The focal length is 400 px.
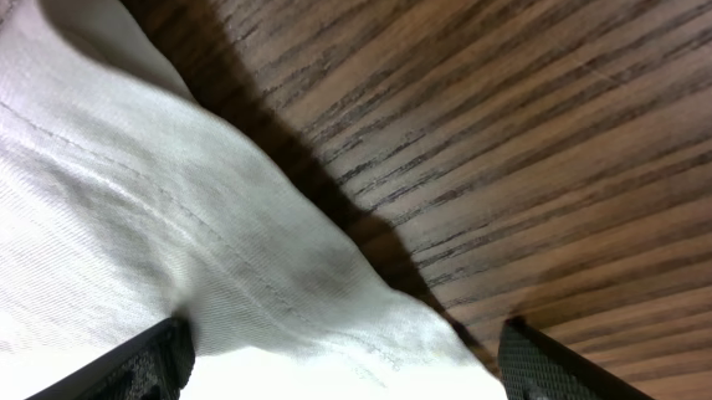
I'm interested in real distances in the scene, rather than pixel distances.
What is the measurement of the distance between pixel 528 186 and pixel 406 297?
1.39 inches

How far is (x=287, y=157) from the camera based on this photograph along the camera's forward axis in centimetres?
7.2

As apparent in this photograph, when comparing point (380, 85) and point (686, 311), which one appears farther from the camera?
point (686, 311)

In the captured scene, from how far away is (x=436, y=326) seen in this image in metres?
0.092

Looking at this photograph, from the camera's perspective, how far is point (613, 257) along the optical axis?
7.6 cm

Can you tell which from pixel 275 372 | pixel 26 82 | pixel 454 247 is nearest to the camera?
pixel 26 82

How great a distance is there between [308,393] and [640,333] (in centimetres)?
8.2

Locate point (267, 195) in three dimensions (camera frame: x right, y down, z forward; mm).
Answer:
(-16, -1, 73)

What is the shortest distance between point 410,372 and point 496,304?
1.16 inches

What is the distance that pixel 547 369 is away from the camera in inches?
2.99

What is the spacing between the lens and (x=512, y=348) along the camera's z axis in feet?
0.298

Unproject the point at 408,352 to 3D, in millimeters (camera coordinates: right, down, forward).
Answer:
(12, 36, 97)

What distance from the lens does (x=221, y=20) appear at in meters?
0.057

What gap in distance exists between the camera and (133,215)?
0.249ft

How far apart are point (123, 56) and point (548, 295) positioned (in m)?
0.090

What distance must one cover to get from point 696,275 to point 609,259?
0.052 feet

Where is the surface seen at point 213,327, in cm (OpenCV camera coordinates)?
(-3.3, 2.9, 9.3)

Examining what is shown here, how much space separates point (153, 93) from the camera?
0.061 metres

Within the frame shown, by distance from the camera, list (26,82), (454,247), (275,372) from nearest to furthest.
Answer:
1. (26,82)
2. (454,247)
3. (275,372)

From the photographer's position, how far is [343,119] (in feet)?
0.214

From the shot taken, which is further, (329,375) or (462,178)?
(329,375)

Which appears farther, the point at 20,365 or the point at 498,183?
the point at 20,365
